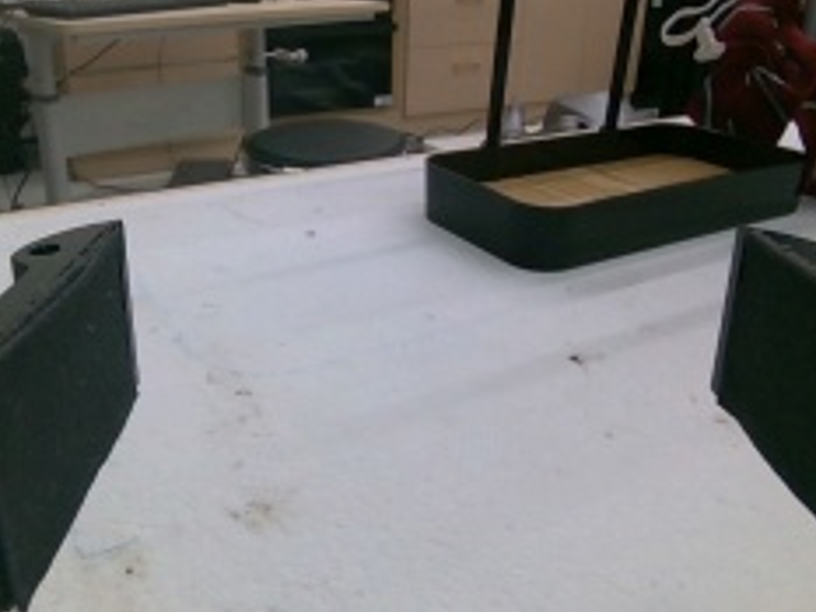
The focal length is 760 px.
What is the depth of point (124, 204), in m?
0.407
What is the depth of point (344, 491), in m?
0.197
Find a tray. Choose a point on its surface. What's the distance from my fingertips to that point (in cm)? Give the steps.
Where the fingertips would meet: pixel (419, 273), depth ≈ 11.2 cm
Tray: pixel (593, 204), depth ≈ 32.7 cm
Forward = object depth - fingertip depth = 32.7 - 11.2 = 21.5 cm
Right of the fingertips ≈ 9.6 cm
Down from the fingertips ≈ -1.7 cm
Distance = √(forward² + right² + down²) = √(21.5² + 9.6² + (-1.7)²) = 23.6 cm
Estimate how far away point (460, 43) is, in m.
2.749
